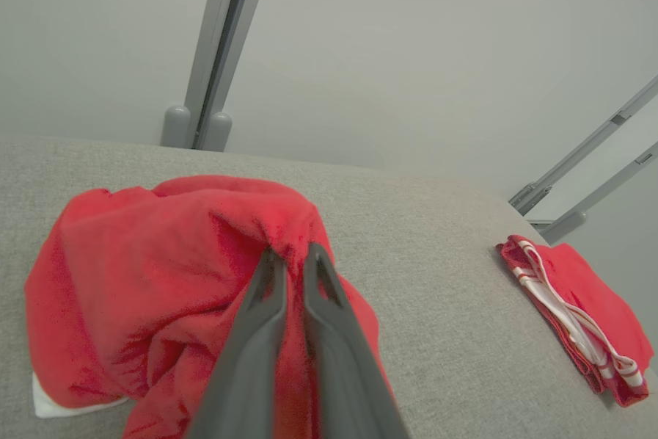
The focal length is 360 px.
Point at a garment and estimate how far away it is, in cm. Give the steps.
Position in the image: (589, 316)
Edges: (541, 246), (644, 398)
Size in the image = sqrt((644 - 541)**2 + (398 - 246)**2) = 184 px
True size ~ 17.9 cm
Distance = focal length * true size / size in the image = 360 * 17.9 / 184 = 35.0 cm
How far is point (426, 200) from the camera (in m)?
0.446
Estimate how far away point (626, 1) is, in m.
0.654
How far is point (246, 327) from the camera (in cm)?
7.4
